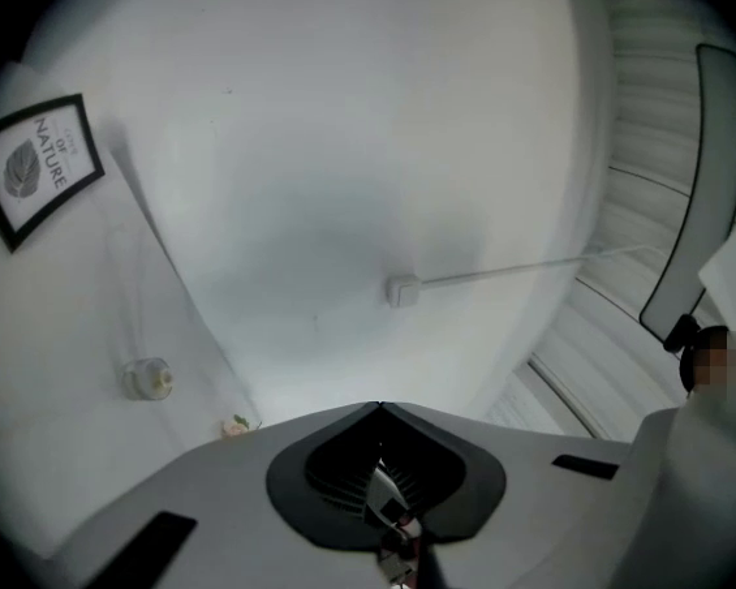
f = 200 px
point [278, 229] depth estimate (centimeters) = 42.3
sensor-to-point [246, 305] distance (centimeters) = 50.2
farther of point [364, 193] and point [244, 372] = point [244, 372]
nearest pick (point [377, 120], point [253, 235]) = point [377, 120]
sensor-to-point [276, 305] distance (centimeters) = 52.2
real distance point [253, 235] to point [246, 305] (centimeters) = 19.7
